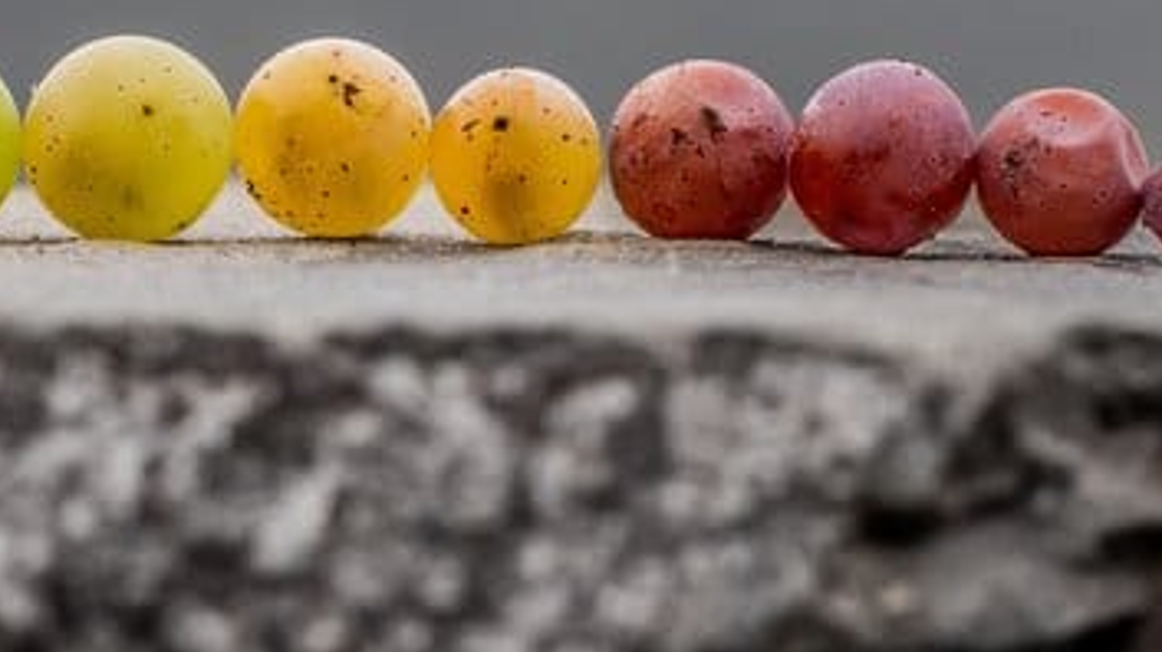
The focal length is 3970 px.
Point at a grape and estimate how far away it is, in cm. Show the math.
Position in the image: (126, 139)
Endpoints: (31, 179), (228, 100)
Span in pixels = √((228 − 31)² + (179 − 100)²) = 212 px
Physical span ≈ 1.5 cm
Depth = focal length × physical span / span in pixels = 3970 × 1.5 / 212 = 28.1 cm
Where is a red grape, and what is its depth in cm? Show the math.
Position in the image: (883, 156)
Endpoints: (850, 248), (916, 67)
Span in pixels = √((916 − 850)² + (248 − 67)²) = 193 px
Physical span ≈ 1.4 cm
Depth = focal length × physical span / span in pixels = 3970 × 1.4 / 193 = 28.8 cm
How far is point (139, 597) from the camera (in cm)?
22.2
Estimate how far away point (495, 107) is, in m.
0.292
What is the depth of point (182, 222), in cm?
29.3
